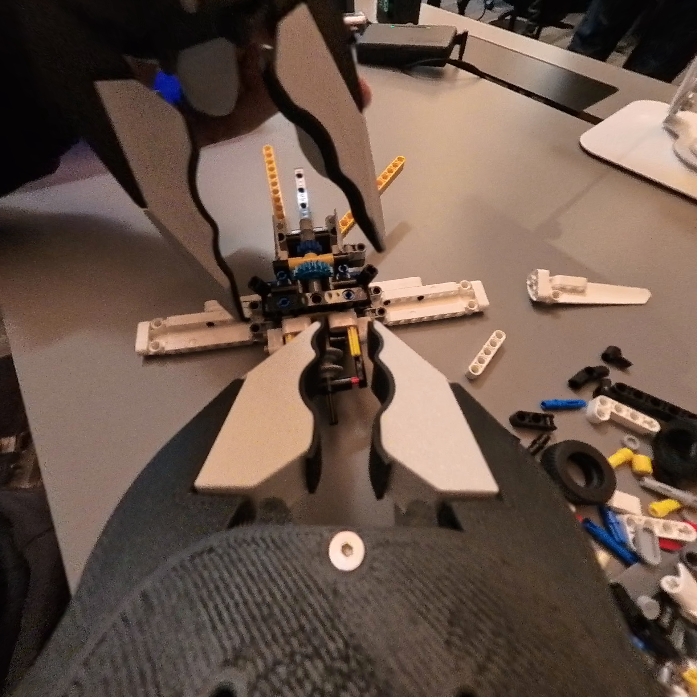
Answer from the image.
point (96, 33) camera depth: 10 cm.
point (639, 264) z-depth: 23 cm.
less depth (point (16, 244) vs point (279, 243)): Point (279, 243).
point (619, 358) camera depth: 18 cm.
point (498, 221) depth from viewpoint: 26 cm.
depth of point (468, 453): 7 cm.
